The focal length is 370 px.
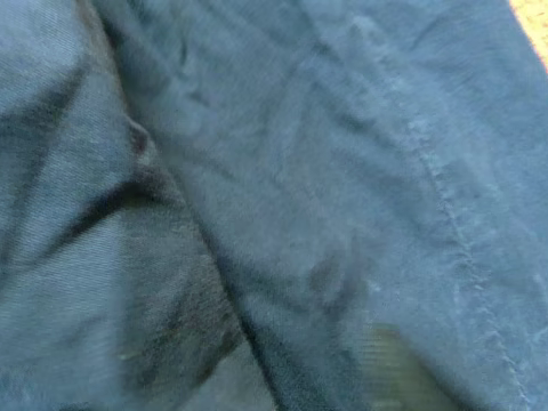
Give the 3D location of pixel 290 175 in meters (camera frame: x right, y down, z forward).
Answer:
(0.005, -0.010, 0.118)

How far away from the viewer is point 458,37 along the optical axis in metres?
0.129

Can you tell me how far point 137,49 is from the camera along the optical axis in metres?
0.121

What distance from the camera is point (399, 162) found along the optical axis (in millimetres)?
117

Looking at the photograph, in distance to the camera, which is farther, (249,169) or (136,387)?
(249,169)

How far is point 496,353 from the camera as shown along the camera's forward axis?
108mm

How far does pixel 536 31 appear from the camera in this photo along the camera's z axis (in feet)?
0.453

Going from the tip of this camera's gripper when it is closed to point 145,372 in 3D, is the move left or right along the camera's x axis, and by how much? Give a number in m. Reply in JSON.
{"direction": "left", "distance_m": 0.034}

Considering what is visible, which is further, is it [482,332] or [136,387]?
[482,332]

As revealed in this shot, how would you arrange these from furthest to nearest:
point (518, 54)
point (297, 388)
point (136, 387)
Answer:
point (518, 54)
point (297, 388)
point (136, 387)

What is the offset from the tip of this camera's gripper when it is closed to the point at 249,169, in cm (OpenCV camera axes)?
(-1.1, -4.6, 2.3)

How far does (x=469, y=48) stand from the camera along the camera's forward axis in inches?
5.06

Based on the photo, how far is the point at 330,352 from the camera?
106 millimetres

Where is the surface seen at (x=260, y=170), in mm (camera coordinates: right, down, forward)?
(-4, -11, 118)

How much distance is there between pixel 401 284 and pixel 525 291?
40mm

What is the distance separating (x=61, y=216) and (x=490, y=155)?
0.436 ft

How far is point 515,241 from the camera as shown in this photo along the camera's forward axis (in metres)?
0.115

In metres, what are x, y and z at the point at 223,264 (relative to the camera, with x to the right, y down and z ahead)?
(-0.015, 0.017, 0.109)

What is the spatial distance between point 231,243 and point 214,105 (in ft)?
0.148

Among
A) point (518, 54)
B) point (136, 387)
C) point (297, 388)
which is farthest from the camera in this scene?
point (518, 54)

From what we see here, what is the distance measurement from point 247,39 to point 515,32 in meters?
0.096

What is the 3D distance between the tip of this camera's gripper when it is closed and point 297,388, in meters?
0.019

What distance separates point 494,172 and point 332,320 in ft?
0.237

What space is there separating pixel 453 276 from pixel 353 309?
3.3 cm

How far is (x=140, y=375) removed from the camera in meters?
0.084
